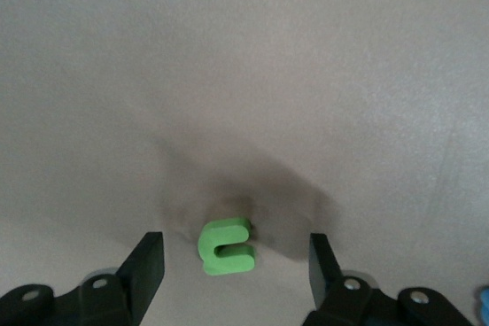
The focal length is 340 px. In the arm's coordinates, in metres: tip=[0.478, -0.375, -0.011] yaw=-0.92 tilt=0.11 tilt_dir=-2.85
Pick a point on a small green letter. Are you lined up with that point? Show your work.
Small green letter: pixel (225, 257)
Going straight down, the gripper lands at: (235, 260)
Offset right in the image ≈ -0.003 m
Offset up in the image ≈ 0.007 m
Image right, in the arm's axes = (cos(yaw), sin(yaw)) = (cos(-0.92), sin(-0.92)) = (0.606, -0.796)
Image up, in the arm's axes = (-sin(yaw), cos(yaw)) = (0.796, 0.606)
Move = offset right × image right + offset up × image up = -0.003 × (0.606, -0.796) + 0.007 × (0.796, 0.606) = (0.004, 0.007) m
New position = tip + move = (0.478, -0.375) + (0.004, 0.007) = (0.482, -0.368) m
Length of the move = √(0.004² + 0.007²) = 0.008 m
Lined up (within 0.02 m)? 0.008 < 0.02, so yes
